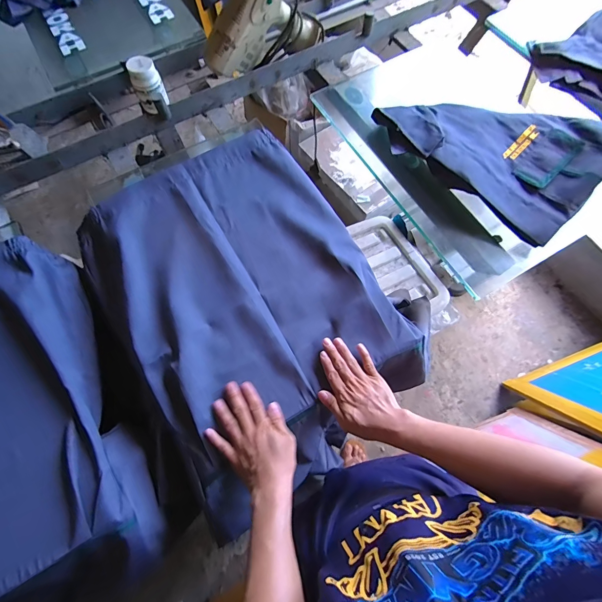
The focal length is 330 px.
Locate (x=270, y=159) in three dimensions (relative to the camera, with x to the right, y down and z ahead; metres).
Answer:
(-0.065, -0.308, 0.709)

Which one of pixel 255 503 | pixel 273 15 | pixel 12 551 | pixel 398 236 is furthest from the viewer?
pixel 398 236

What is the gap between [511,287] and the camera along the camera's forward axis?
1612 mm

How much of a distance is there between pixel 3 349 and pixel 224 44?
774 mm

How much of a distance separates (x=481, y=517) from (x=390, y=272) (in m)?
0.869

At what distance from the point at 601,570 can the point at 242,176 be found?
74.0 cm

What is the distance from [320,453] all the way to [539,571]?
42.3 cm

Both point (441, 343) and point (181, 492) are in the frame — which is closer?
point (181, 492)

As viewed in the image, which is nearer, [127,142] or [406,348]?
[406,348]

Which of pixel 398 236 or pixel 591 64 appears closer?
pixel 591 64

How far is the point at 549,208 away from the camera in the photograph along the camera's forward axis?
61.3 centimetres

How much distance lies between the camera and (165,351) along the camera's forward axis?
565 mm

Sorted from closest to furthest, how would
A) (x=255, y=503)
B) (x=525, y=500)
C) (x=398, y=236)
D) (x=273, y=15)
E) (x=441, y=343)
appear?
(x=525, y=500)
(x=255, y=503)
(x=273, y=15)
(x=398, y=236)
(x=441, y=343)

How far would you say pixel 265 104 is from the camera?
153.4 cm

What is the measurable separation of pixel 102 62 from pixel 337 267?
851mm

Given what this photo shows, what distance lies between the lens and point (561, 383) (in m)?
1.237

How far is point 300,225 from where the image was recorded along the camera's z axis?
64.7cm

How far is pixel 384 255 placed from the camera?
1165mm

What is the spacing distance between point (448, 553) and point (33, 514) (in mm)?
604

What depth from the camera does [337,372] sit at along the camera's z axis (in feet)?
1.772

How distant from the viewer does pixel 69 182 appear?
199.8cm

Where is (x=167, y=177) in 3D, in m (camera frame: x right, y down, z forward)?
(-0.289, -0.267, 0.702)

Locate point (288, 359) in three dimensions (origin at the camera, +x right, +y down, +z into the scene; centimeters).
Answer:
(-2.2, 10.0, 55.7)
